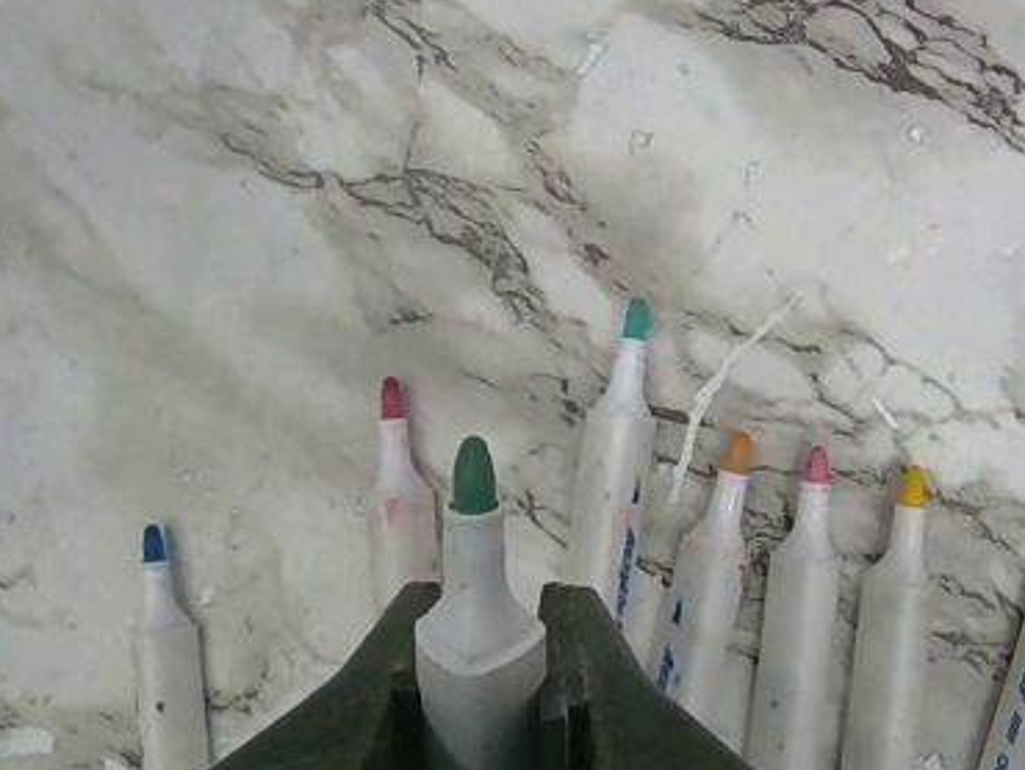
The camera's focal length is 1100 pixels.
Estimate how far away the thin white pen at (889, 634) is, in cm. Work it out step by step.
Physical size ~ 1.2 cm
Endpoints: (857, 631), (926, 639)
Size in pixels = sqrt((926 - 857)**2 + (639 - 631)**2) = 69 px
Depth = focal length * physical size / size in pixels = 1100 * 1.2 / 69 = 19.1 cm
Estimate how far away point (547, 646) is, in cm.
11.6
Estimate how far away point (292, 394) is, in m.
0.21
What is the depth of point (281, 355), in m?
0.21
